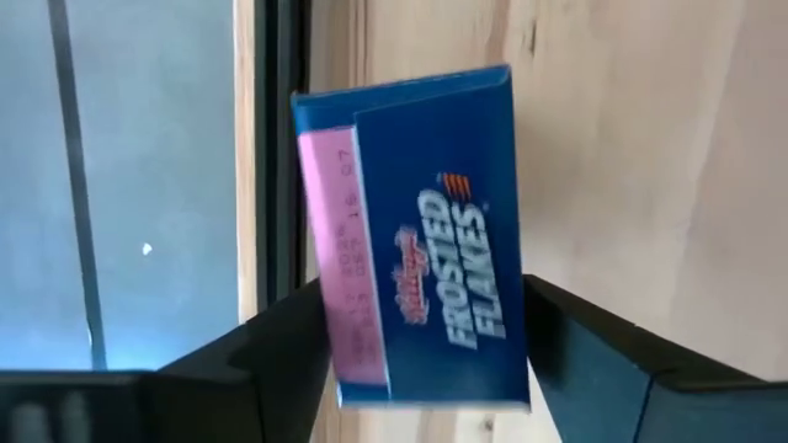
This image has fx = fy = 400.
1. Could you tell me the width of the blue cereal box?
0.040 m.
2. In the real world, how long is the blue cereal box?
0.066 m.
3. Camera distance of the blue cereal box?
0.076 m.
